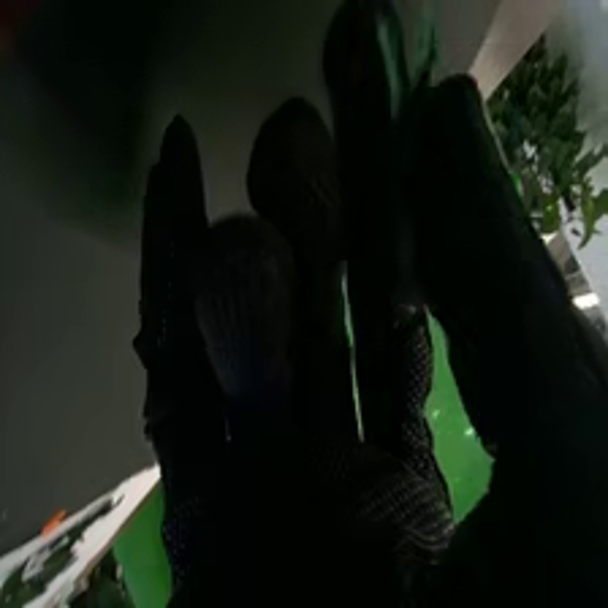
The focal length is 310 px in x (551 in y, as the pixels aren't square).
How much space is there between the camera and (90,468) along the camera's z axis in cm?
23.5

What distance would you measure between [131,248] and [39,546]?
0.205 meters

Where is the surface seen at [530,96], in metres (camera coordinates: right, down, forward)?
(1.692, -0.874, 2.295)

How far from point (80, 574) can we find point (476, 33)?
1.936 feet

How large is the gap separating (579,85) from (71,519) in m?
3.067

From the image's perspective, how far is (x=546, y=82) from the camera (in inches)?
90.04

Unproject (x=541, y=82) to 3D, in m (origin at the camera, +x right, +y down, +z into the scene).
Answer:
(1.772, -0.931, 2.294)

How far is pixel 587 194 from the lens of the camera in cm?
229.3

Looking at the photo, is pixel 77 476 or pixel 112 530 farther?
pixel 112 530

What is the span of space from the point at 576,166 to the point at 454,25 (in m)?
2.806

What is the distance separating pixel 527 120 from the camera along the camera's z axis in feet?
7.476

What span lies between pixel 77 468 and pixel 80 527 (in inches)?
3.93

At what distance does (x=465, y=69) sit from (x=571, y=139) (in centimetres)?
273.6

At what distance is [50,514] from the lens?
0.733 ft

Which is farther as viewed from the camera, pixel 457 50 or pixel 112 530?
pixel 112 530

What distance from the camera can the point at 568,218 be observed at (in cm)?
244.6

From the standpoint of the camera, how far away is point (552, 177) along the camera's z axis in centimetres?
232.3

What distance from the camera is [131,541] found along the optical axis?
137.6 centimetres

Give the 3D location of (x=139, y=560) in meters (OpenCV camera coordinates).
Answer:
(-0.754, 0.657, 1.371)

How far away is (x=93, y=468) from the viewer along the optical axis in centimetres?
24.0
